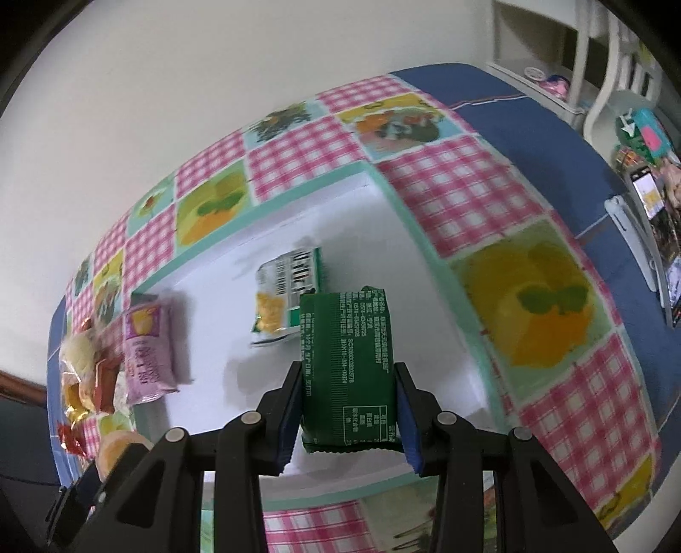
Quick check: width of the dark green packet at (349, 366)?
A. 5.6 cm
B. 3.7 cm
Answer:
B. 3.7 cm
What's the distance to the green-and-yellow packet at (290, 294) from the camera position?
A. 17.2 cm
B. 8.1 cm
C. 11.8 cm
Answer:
A. 17.2 cm
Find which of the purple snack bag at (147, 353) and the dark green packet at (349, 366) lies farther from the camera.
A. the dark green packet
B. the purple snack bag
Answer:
B. the purple snack bag
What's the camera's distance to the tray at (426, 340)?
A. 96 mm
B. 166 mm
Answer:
B. 166 mm
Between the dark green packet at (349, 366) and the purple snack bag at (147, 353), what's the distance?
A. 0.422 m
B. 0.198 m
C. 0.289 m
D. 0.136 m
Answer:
B. 0.198 m
